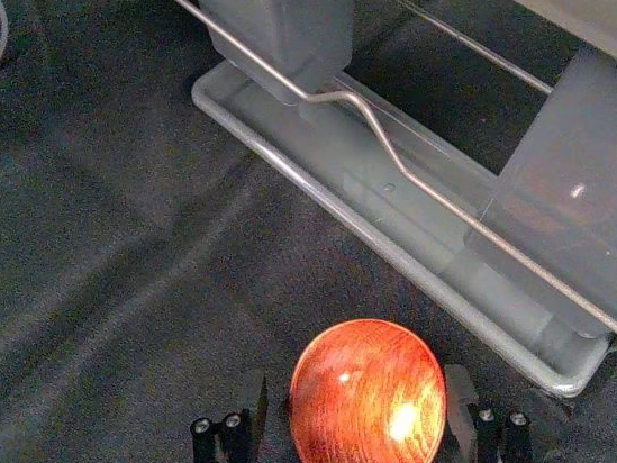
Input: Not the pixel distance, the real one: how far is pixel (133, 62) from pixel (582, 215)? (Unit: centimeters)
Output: Close to 26.1 cm.
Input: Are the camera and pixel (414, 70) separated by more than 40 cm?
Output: No
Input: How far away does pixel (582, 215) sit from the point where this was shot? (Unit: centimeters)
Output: About 11.9 cm.
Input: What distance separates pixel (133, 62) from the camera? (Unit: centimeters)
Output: The depth is 27.4 cm.
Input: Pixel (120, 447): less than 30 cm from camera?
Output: Yes
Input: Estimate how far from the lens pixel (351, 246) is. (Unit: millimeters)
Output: 218 mm.
